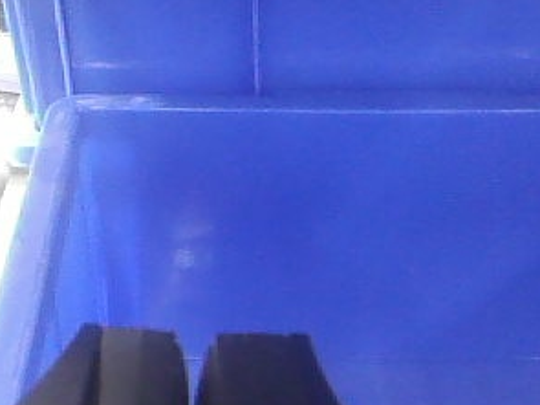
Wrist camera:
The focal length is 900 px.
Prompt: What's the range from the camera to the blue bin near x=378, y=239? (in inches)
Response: About 19.2 inches.

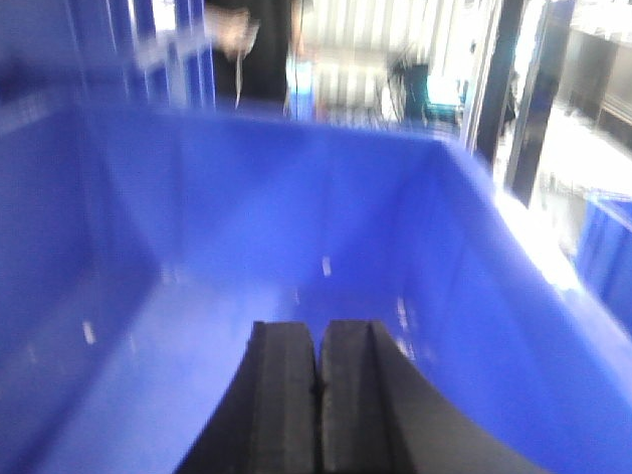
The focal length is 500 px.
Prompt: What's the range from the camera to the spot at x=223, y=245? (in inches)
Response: About 19.0 inches.

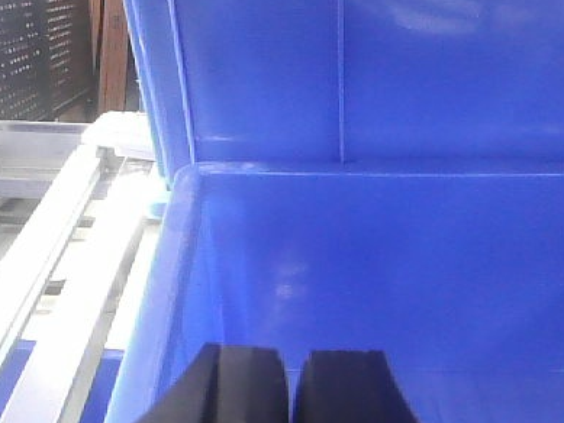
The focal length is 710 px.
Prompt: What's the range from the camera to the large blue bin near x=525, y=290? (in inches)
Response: About 19.0 inches.

